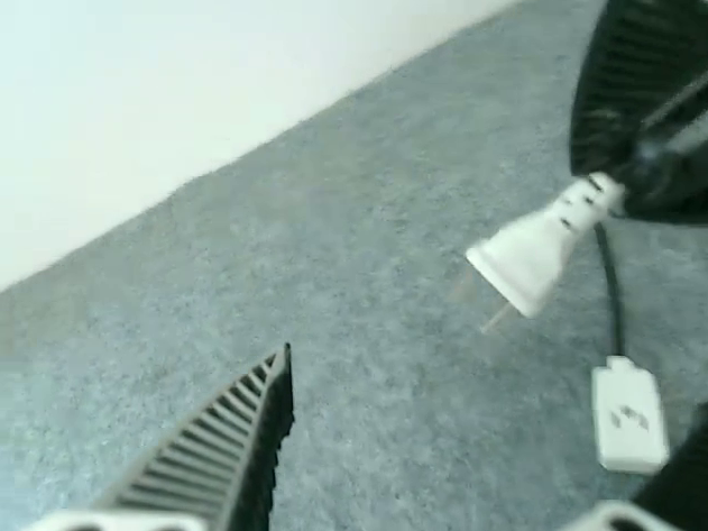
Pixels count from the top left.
how far is point (187, 452) from point (35, 226) in real life
(in cm) Digits only.
=> 49.3
how far is point (302, 72) from point (300, 319) in real life
(in cm) Digits only.
=> 23.8
how far is point (292, 439) from point (502, 193) in real life
(in cm) Digits only.
=> 22.4
Which one is deeper in the image, point (196, 191) or point (502, 193)?
=> point (196, 191)
Estimate the camera's range to point (292, 439). (in cm) Digits only.
=> 33.7
